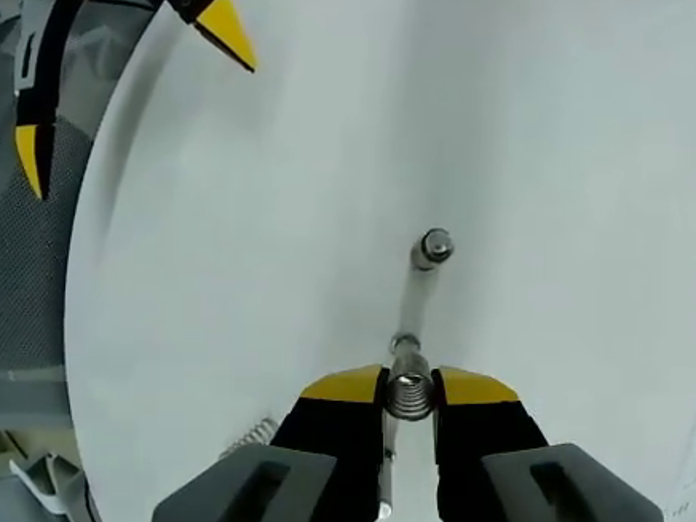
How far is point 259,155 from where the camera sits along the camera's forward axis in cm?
20.9

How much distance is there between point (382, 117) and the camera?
0.661ft

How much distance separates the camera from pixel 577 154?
0.604 feet

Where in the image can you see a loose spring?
(249, 436)

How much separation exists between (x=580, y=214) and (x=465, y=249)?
0.09 metres

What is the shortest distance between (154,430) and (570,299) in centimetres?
30.8

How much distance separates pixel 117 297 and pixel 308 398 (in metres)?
0.21

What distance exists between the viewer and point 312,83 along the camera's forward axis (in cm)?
21.0

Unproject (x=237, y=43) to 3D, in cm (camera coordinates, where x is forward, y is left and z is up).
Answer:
(14.9, 6.5, 11.3)

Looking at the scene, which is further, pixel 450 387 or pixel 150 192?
pixel 150 192

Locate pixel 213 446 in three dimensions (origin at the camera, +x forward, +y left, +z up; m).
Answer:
(0.197, 0.098, -0.129)

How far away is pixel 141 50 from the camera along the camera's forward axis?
238 mm

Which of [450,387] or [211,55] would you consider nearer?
[450,387]

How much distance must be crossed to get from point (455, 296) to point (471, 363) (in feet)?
0.14

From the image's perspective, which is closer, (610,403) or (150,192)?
(610,403)

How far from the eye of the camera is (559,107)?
0.19 metres

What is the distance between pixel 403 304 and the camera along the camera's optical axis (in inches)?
7.51

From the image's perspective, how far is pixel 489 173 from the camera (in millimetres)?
191
